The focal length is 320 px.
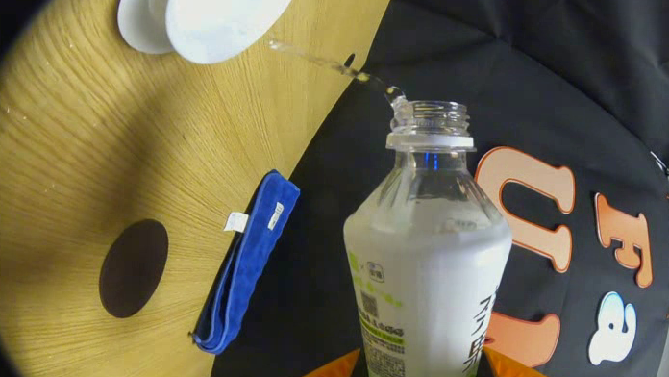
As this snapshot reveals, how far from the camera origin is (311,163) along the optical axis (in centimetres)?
61.1

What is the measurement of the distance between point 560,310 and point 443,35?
0.822 meters

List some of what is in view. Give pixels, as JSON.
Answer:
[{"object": "clear water bottle", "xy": [426, 285]}, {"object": "coaster", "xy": [133, 266]}]

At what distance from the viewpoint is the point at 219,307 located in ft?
1.308

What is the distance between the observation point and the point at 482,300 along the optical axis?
7.3cm

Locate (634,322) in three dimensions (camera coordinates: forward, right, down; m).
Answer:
(0.469, 0.818, 0.429)

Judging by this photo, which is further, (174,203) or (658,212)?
(658,212)

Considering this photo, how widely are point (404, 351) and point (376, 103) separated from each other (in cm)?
65.1

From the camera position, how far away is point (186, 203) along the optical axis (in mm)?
290

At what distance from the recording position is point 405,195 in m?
0.082

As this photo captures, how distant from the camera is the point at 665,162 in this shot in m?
0.742

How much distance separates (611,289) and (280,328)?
31.96 inches

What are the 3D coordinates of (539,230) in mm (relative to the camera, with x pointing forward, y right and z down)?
(562, 447, 100)

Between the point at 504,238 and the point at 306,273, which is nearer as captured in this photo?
the point at 504,238

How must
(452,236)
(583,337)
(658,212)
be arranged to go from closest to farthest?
(452,236)
(583,337)
(658,212)

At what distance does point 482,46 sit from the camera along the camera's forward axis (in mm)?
696

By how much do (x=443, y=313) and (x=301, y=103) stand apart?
0.459m

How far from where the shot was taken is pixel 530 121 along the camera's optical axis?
0.659m
